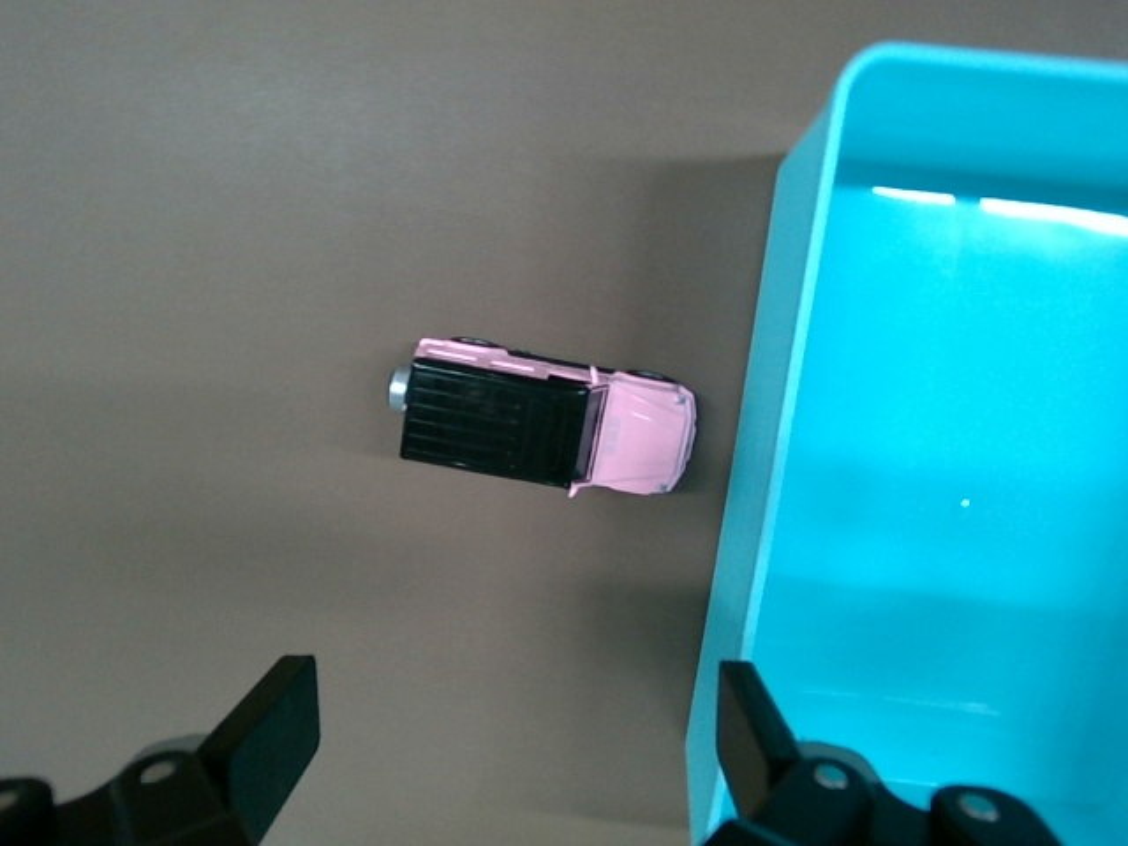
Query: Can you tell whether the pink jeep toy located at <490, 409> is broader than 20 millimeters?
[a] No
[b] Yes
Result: b
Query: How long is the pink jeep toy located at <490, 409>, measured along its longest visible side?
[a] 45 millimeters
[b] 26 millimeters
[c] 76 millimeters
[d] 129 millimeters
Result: d
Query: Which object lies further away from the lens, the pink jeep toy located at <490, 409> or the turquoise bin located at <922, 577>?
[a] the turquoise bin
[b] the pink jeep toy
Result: a
